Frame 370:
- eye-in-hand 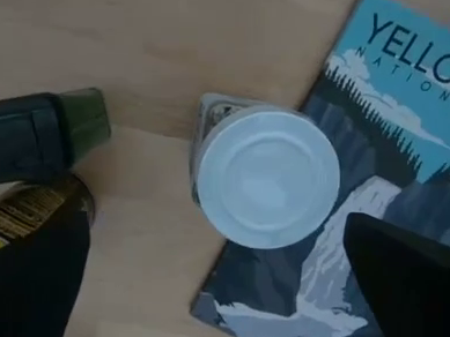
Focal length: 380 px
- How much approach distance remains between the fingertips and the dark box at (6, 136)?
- 0.038 m
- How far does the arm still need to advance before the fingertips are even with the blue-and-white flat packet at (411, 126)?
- 0.119 m
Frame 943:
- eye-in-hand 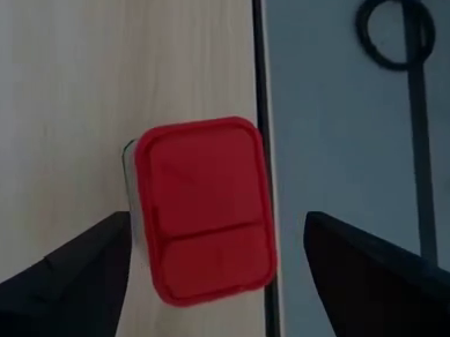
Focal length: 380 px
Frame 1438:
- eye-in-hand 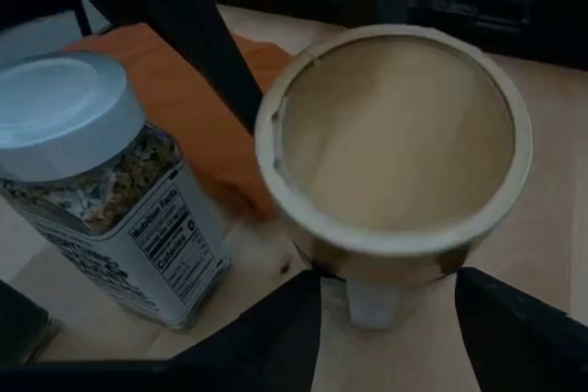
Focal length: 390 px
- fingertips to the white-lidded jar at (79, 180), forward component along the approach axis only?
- 0.008 m
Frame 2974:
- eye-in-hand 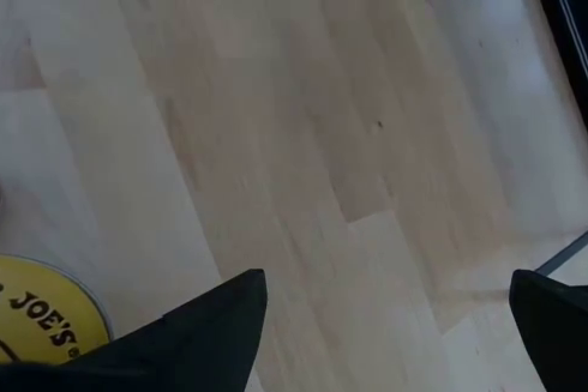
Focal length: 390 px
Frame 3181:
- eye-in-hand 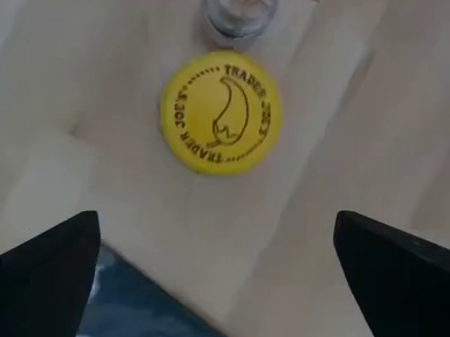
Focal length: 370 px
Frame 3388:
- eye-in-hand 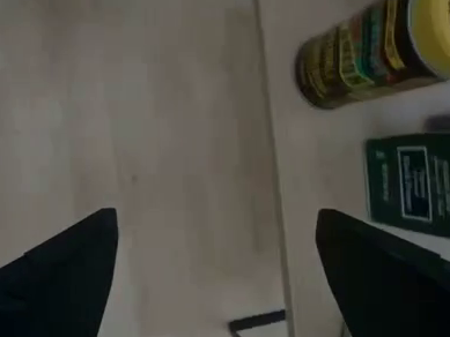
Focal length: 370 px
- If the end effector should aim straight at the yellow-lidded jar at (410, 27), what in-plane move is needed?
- 0.084 m to the right, 0.054 m up
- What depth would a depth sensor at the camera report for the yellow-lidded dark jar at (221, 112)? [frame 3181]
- 0.146 m
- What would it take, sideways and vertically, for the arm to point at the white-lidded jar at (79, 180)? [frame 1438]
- 0.086 m to the left, 0.028 m up
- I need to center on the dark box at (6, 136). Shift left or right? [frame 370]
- left
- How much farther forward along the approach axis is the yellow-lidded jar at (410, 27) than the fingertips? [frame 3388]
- 0.068 m
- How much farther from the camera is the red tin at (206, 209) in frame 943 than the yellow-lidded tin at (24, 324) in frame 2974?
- 0.055 m
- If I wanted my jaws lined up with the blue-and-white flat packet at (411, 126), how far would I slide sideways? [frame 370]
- 0.125 m to the right
